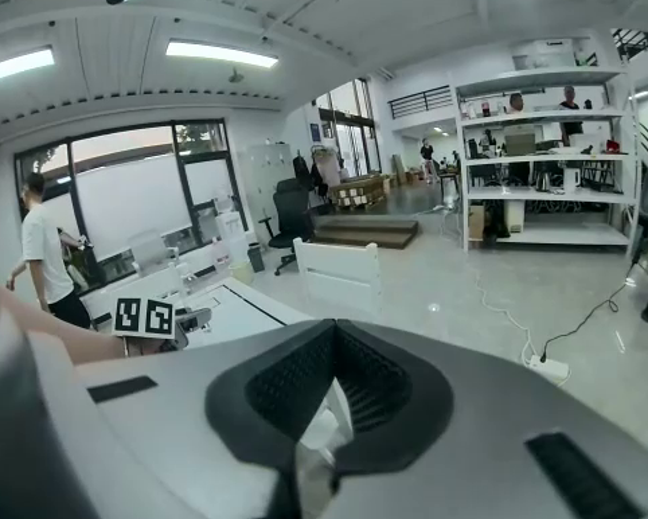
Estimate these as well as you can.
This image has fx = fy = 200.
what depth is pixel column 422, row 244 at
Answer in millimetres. Approximately 2523 mm
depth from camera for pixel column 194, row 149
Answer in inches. Approximately 113.0 in
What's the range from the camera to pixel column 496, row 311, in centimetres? Approximately 117.2 cm
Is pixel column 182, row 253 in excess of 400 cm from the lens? No
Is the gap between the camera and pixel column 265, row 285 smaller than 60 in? No
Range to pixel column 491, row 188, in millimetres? Approximately 1844 mm
